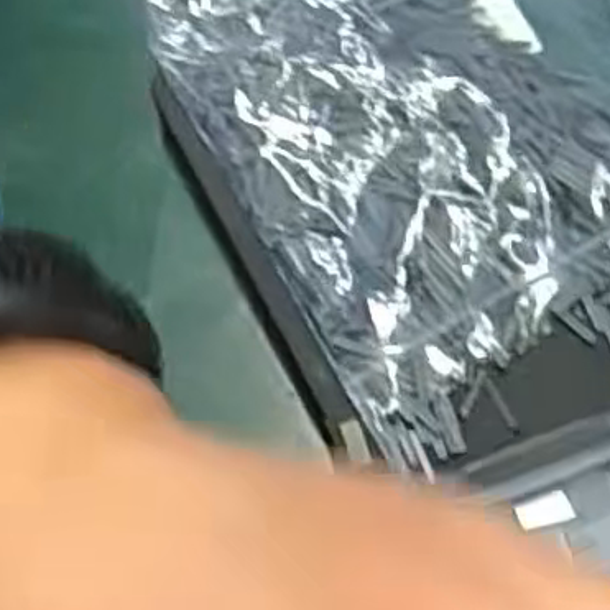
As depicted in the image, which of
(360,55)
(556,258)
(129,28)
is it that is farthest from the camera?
(129,28)

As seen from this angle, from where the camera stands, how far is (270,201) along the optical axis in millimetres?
392

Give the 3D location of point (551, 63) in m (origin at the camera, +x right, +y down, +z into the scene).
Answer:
(0.102, -0.100, 0.406)

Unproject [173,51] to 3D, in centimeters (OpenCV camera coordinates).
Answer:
(-5.5, -10.6, 42.2)

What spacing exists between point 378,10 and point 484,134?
9.0 cm

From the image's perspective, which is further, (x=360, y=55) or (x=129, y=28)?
(x=129, y=28)

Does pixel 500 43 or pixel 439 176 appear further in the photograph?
pixel 500 43

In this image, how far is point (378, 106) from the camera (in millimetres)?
388

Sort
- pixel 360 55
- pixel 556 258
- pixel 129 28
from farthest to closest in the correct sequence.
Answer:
1. pixel 129 28
2. pixel 360 55
3. pixel 556 258

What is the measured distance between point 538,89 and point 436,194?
0.224 ft

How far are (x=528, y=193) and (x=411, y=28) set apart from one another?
9.9 centimetres

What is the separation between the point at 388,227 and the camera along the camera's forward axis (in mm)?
373

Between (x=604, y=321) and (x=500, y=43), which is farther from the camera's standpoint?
(x=500, y=43)

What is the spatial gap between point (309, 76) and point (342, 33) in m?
0.026

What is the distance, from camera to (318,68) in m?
0.401

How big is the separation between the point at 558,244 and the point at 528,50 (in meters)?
0.099

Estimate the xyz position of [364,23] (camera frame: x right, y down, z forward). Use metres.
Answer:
(0.025, -0.117, 0.414)

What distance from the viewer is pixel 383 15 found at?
1.391 feet

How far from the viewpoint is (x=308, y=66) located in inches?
15.84

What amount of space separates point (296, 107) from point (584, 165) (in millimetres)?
114

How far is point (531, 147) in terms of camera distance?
0.376 metres

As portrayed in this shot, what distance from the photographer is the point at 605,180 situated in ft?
1.195

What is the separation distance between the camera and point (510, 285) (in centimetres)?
35.9
